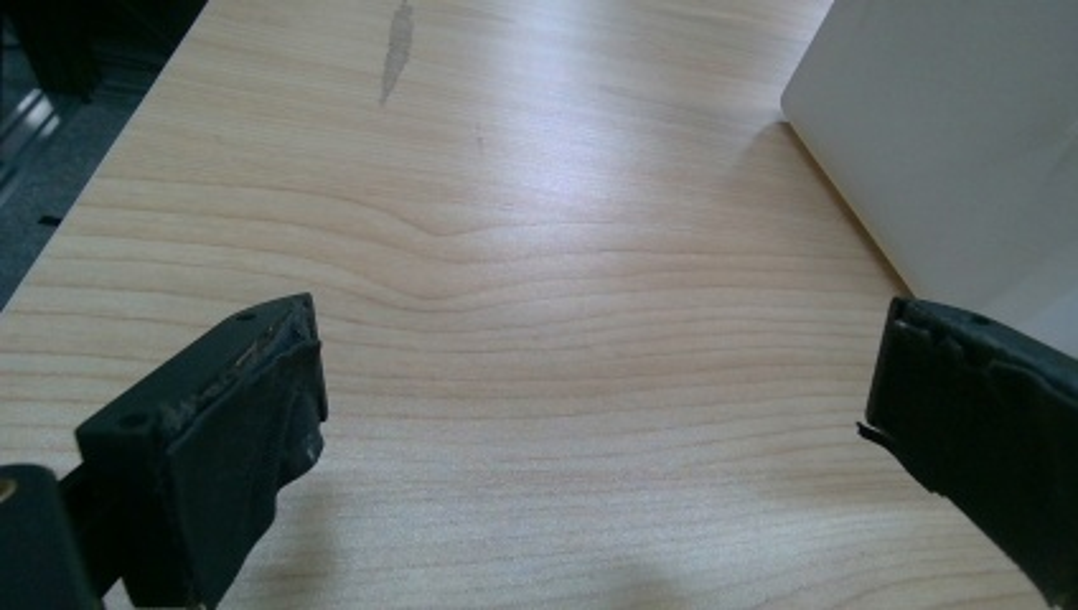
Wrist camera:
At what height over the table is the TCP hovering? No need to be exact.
I'd estimate 0.03 meters.
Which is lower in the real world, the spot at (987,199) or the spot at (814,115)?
The spot at (814,115) is lower.
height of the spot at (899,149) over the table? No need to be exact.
It's 0.03 meters up.
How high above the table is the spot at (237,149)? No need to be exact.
Its height is 0.00 meters.
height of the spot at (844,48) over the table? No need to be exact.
It's 0.05 meters up.
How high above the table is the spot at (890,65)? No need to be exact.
Its height is 0.05 meters.
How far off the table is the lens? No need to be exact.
It's 0.11 meters up.
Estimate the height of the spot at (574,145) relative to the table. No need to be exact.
It's 0.00 meters up.
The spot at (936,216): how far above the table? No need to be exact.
Its height is 0.03 meters.
